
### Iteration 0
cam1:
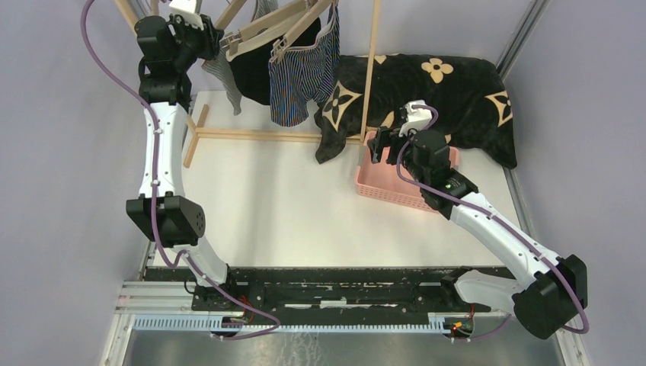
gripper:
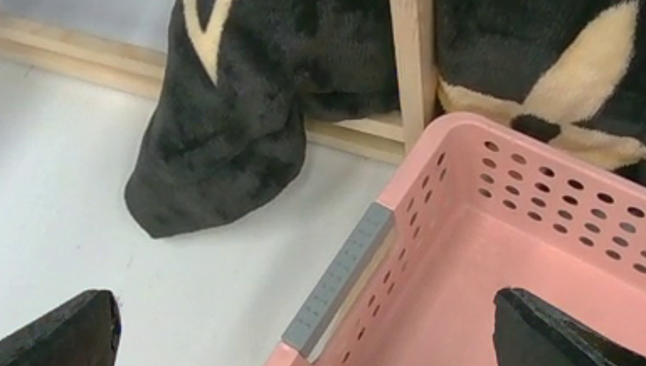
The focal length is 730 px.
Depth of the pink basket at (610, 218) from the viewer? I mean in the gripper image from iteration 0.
14.0 inches.
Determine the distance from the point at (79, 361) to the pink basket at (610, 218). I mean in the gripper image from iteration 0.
Looks like 11.7 inches.

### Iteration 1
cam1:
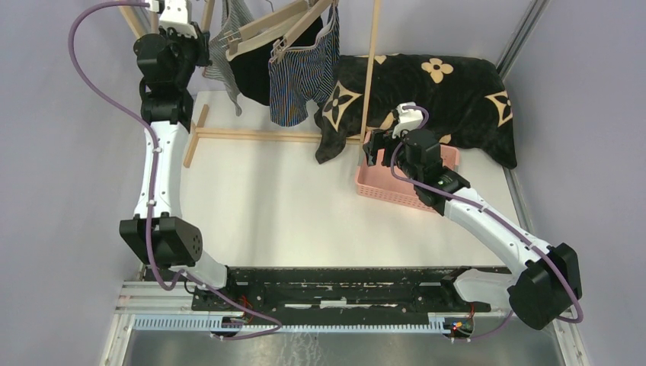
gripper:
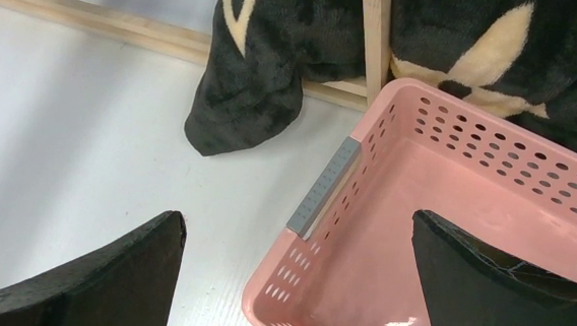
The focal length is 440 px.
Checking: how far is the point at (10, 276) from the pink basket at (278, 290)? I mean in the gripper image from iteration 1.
It comes to 10.9 inches.
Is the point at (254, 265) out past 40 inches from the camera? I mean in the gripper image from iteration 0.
No
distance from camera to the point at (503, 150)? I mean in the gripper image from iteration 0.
14.3 inches or so.
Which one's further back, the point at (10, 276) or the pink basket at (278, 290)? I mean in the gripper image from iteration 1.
the point at (10, 276)
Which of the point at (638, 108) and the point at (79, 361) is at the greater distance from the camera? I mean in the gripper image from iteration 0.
It would be the point at (638, 108).
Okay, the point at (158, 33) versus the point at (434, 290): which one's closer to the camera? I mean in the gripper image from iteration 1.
The nearer one is the point at (434, 290).
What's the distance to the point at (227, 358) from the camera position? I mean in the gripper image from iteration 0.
About 16.1 inches.
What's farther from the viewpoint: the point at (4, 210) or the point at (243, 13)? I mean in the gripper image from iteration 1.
The point at (4, 210) is the more distant one.
